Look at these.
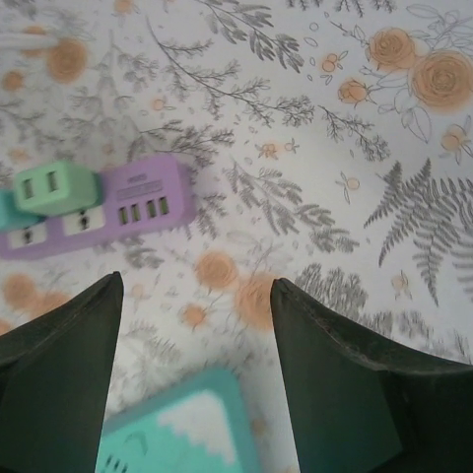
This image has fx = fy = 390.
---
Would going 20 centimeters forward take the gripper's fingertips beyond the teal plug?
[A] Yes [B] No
[A] Yes
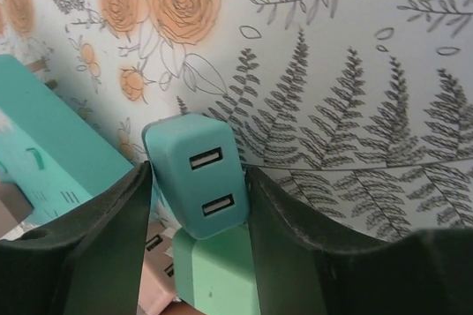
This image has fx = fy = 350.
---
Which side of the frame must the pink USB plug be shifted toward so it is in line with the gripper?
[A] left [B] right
[B] right
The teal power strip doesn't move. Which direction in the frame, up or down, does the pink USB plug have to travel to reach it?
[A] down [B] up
[B] up
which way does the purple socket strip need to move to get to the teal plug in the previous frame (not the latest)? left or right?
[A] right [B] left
[B] left
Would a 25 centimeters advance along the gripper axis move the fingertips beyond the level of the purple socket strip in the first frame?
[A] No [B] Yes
[B] Yes
